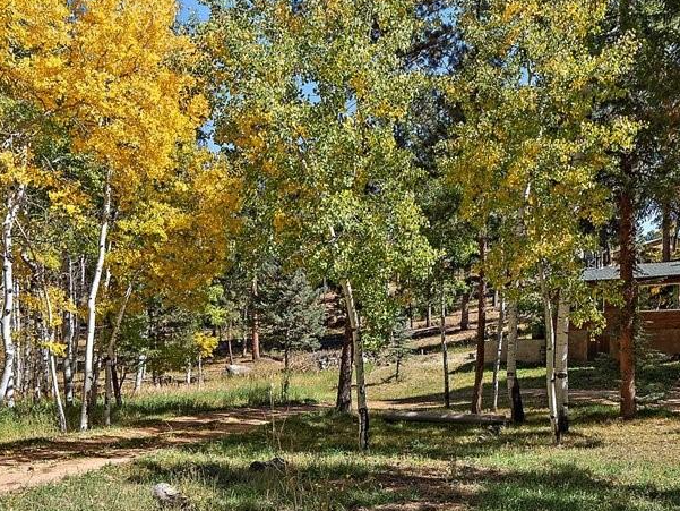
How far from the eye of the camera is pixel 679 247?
25668 mm

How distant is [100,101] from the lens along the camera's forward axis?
15277 mm

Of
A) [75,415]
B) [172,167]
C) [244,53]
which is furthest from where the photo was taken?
[75,415]

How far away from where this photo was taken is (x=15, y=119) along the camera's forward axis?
617 inches

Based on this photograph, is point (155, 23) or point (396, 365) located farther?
point (396, 365)

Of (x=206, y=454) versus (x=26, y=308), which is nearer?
(x=206, y=454)

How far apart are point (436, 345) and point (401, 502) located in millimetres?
32977

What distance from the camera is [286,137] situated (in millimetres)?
13440

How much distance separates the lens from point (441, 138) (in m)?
20.6

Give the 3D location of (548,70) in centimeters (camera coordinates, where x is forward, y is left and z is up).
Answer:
(1306, -422, 350)

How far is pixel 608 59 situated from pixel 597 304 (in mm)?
4964

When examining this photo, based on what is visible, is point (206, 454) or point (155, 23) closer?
point (206, 454)

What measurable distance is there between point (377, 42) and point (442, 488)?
963 centimetres

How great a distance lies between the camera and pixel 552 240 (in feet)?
42.0

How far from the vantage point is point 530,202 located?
1321 centimetres

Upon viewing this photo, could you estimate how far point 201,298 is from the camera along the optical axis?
18501 millimetres

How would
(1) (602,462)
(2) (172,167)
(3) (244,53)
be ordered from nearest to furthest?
1. (1) (602,462)
2. (3) (244,53)
3. (2) (172,167)

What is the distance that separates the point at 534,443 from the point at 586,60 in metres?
7.87

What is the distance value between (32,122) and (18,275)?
977cm

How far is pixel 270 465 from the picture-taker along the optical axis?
11.3 metres

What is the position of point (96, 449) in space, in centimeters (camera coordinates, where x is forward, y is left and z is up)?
(1402, 509, -428)

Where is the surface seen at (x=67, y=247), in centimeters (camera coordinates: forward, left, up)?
(1914, 734, -3)

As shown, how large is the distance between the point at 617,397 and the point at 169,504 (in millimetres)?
17153
